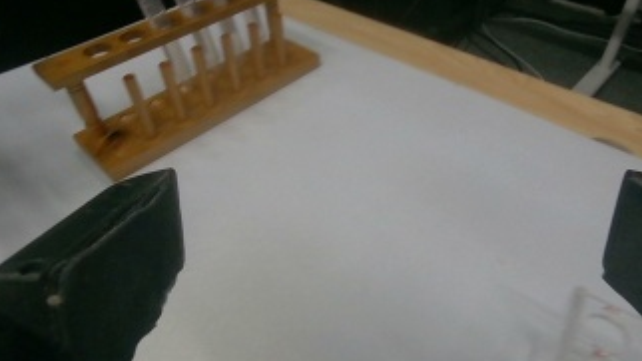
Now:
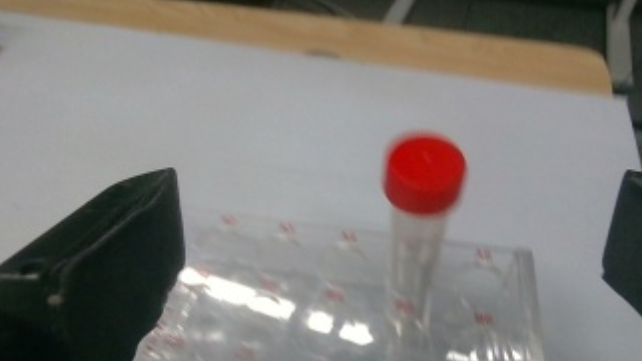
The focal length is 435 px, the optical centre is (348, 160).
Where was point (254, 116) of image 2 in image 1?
[564, 198]
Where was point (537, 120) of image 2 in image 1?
out of view
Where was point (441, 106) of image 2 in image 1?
out of view
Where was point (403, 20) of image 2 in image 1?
[594, 93]
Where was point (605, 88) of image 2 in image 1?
out of view
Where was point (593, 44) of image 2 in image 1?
out of view
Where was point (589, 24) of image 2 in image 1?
out of view
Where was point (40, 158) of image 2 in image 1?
[369, 179]
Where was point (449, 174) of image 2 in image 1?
out of view
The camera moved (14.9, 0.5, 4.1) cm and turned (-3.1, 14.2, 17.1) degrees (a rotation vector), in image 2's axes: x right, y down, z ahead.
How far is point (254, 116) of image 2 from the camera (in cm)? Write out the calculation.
In image 1: (564, 198)
Lens distortion: small
Without the rotation = (564, 198) rotated by (3.1, -14.2, -17.1) degrees = (442, 128)
Parallax in x = 442 - 254 = 188 px
Pixels from centre = 442 - 348 = 94 px
Depth = (focal length * move right - pixels from centre * move ahead) / parallax = (435 * 14.9 - 94 * 4.1) / 188 = (6481.5 - 385.4) / 188 = 6096.1 / 188 = 32.4 cm
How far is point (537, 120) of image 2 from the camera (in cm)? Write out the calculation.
In image 1: out of view, so can't triangulate
Depth by eye ≈ 30.1 cm
